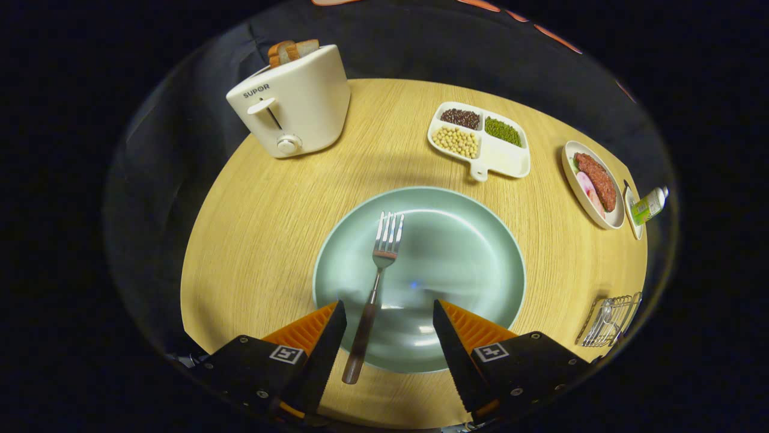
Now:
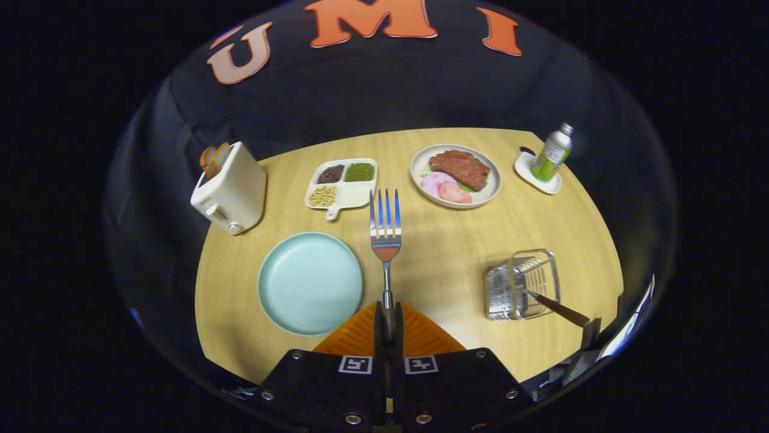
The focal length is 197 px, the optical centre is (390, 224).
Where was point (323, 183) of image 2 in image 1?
[453, 123]
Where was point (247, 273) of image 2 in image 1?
[286, 228]
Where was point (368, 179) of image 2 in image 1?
[518, 144]
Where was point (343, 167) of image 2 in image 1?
[479, 116]
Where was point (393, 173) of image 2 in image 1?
[537, 150]
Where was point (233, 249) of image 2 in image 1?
[271, 180]
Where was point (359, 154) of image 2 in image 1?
[493, 110]
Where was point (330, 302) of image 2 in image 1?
hidden
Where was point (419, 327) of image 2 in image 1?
on the gripper
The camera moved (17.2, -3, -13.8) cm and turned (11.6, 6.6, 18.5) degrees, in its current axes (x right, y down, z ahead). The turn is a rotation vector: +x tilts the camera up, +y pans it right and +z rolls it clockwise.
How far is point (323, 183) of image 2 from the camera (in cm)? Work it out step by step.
Same point in image 1: (453, 123)
Lens distortion: too large to triangulate
Estimated depth ≈ 43.3 cm
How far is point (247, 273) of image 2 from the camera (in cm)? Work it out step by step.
Same point in image 1: (286, 228)
Lens distortion: too large to triangulate
Estimated depth ≈ 33.0 cm
